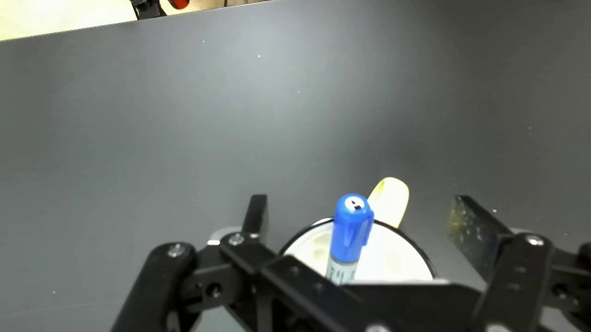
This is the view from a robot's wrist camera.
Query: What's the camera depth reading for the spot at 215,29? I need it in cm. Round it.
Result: 31 cm
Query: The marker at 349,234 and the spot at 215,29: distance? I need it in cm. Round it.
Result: 23 cm
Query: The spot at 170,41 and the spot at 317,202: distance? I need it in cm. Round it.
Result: 20 cm
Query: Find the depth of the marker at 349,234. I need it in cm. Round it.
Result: 17 cm
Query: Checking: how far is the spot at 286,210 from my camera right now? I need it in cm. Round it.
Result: 28 cm
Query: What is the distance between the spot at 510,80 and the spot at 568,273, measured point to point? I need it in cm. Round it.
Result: 23 cm
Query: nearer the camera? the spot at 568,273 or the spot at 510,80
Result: the spot at 568,273
